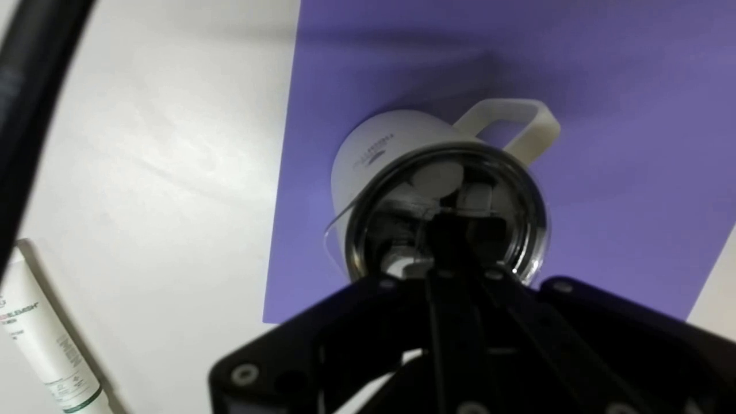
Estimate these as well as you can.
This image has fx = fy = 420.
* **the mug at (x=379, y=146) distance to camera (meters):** 0.19
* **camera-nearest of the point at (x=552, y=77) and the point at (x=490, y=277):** point at (x=490, y=277)
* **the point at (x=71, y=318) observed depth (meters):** 0.26
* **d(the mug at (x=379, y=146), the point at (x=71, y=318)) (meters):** 0.23
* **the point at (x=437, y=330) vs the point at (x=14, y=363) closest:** point at (x=437, y=330)
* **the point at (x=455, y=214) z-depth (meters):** 0.17
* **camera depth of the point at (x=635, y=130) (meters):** 0.27
